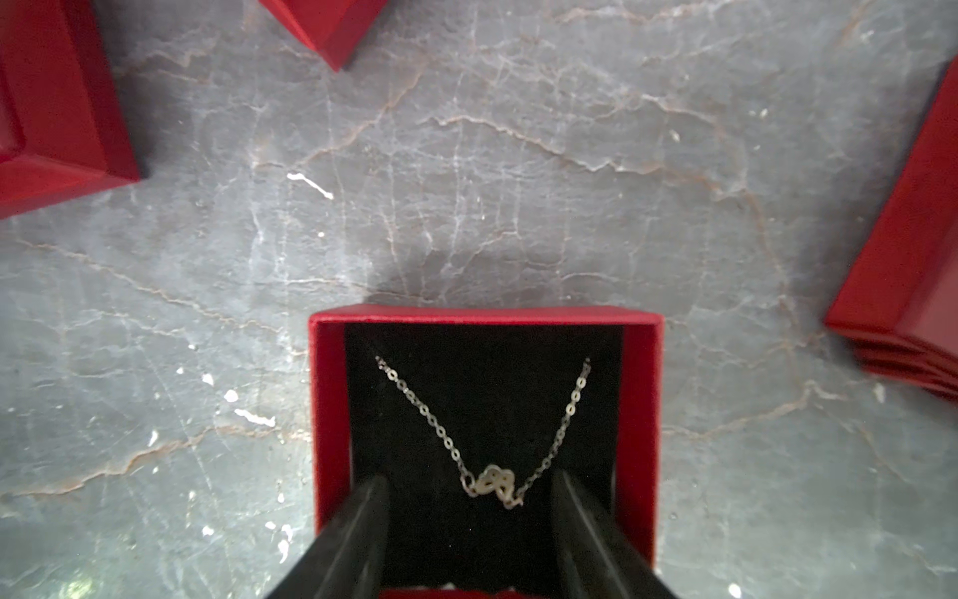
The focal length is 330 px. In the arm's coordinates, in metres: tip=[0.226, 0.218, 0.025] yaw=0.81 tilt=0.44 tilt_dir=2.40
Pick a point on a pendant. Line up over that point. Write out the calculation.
Pendant: pixel (492, 481)
Where the gripper would land: (472, 464)
Error right in the picture ≈ 0.007 m
Error up in the picture ≈ -0.006 m
Picture right, in the arm's axes = (cos(yaw), sin(yaw)) = (cos(0.81), sin(0.81)) = (0.689, 0.724)
Picture up, in the arm's axes = (-sin(yaw), cos(yaw)) = (-0.724, 0.689)
Move = error right · picture right + error up · picture up = 0.007 · (0.689, 0.724) + (-0.006) · (-0.724, 0.689) = (0.009, 0.001) m
New position = tip + move = (0.226, 0.218) + (0.009, 0.001) = (0.235, 0.219) m
Distance to move = √(0.009² + 0.001²) = 0.009 m
Lined up to begin with (within 0.02 m)? 0.009 < 0.02, so yes
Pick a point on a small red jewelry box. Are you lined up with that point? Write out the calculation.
Small red jewelry box: pixel (331, 415)
Where the gripper would land: (472, 464)
Error right in the picture ≈ -0.040 m
Error up in the picture ≈ 0.019 m
Picture right, in the arm's axes = (cos(yaw), sin(yaw)) = (cos(0.81), sin(0.81)) = (0.689, 0.724)
Picture up, in the arm's axes = (-sin(yaw), cos(yaw)) = (-0.724, 0.689)
Move = error right · picture right + error up · picture up = -0.040 · (0.689, 0.724) + 0.019 · (-0.724, 0.689) = (-0.041, -0.016) m
New position = tip + move = (0.226, 0.218) + (-0.041, -0.016) = (0.185, 0.202) m
Distance to move = √((-0.041)² + (-0.016)²) = 0.044 m
Lined up (within 0.02 m)? 0.044 ≥ 0.02, so no
